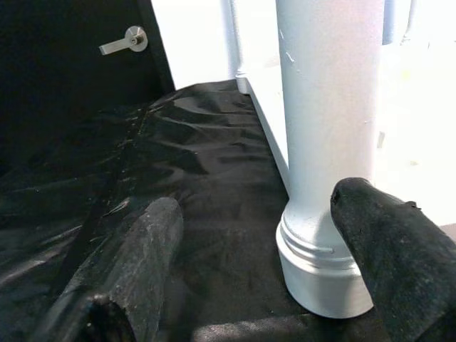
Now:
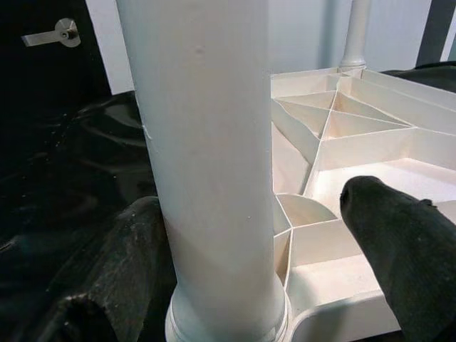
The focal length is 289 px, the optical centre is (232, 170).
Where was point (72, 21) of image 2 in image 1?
[139, 28]
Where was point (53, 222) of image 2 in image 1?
[152, 188]
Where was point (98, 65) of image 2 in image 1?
[164, 65]
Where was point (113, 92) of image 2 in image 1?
[177, 88]
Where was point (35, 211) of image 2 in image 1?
[136, 181]
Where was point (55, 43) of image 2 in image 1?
[126, 49]
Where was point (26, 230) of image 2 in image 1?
[133, 194]
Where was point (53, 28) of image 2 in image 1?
[123, 36]
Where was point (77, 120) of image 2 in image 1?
[151, 112]
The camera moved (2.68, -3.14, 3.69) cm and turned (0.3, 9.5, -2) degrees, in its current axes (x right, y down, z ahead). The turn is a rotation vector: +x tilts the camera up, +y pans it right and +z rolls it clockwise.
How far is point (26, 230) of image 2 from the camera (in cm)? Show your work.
Match in image 1: (133, 194)
Lens distortion: small
With the camera's turn undone = (133, 194) rotated by (-0.3, -9.5, 2) degrees = (75, 193)
Parallax in x = 75 − 26 = 49 px
Pixels from centre = 75 − 232 = -157 px
Depth = (focal length × move right − pixels from centre × move ahead) ÷ parallax = (289 × 2.68 − (-157) × 3.69) ÷ 49 = (774.52 − (-579.33)) ÷ 49 = 1353.85 ÷ 49 = 27.6 cm
